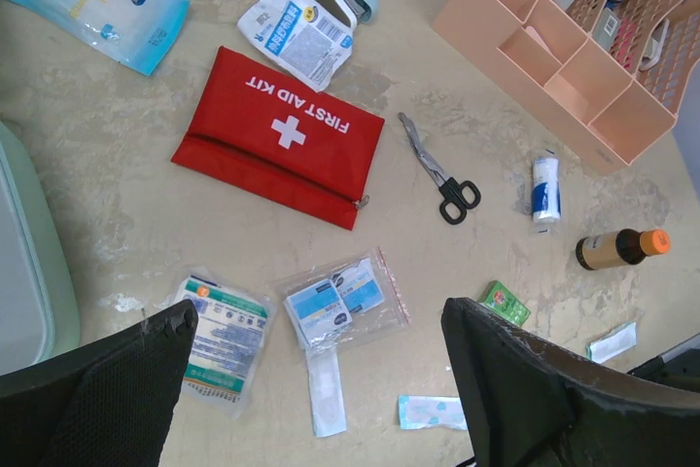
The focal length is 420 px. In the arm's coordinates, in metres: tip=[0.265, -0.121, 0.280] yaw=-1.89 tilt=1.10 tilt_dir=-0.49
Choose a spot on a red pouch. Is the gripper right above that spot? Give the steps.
Red pouch: pixel (284, 141)
Where the gripper would land: (250, 328)
Gap right in the image ~ 0.020 m
Gap up in the image ~ 0.181 m
Image right, in the arm's axes = (cos(yaw), sin(yaw)) = (cos(-1.89), sin(-1.89)) = (-0.314, -0.949)
Image up, in the arm's axes = (-sin(yaw), cos(yaw)) = (0.949, -0.314)
Move = gap right * image right + gap up * image up = 0.020 * (-0.314, -0.949) + 0.181 * (0.949, -0.314) = (0.165, -0.076) m
Goal = tip + move = (0.265, -0.121) + (0.165, -0.076) = (0.430, -0.197) m
Length of the move = sqrt(0.165**2 + (-0.076)**2) = 0.182 m
Lined up (within 0.02 m)? 0.182 >= 0.02, so no
